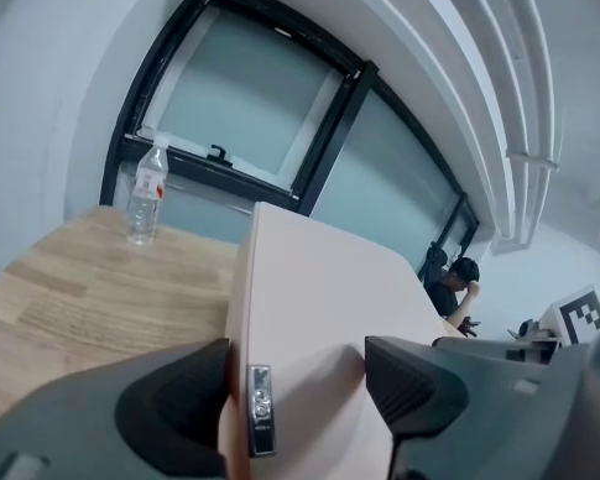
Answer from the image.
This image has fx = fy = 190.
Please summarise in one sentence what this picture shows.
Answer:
The picture shows a gripper's jaws at a pale box-like object next to a wooden surface, in a room with large dark-framed windows and a person in the background.
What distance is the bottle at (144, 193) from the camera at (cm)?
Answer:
31 centimetres
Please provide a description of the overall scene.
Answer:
A gripper with dark jaws is positioned around a pale, box-like object with a small metallic fitting, beside a wooden surface on which a clear plastic bottle stands. Behind it are dark-framed windows with frosted-looking panes, and white pipes run along the upper right. A person with dark hair is visible in the background on the right, near an item bearing a black and white square marker.
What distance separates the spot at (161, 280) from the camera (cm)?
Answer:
29 centimetres
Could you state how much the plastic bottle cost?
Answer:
The price of the bottle cannot be determined from the photo.
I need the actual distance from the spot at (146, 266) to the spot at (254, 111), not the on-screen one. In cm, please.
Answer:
82 centimetres
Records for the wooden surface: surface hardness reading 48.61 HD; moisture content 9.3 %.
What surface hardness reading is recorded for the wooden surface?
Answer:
48.61 HD
